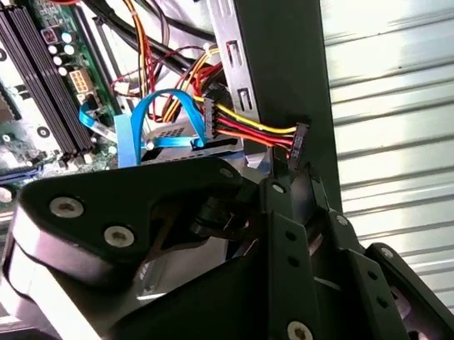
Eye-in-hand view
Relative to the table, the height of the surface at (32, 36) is 3.2 cm.
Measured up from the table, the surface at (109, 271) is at 29.5 cm.
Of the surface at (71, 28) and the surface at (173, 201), the surface at (173, 201) is higher.
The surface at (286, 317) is 29.9 cm above the table.
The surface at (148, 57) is 7.8 cm above the table.
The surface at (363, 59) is 0.0 cm above the table.
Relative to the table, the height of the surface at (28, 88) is 3.1 cm.
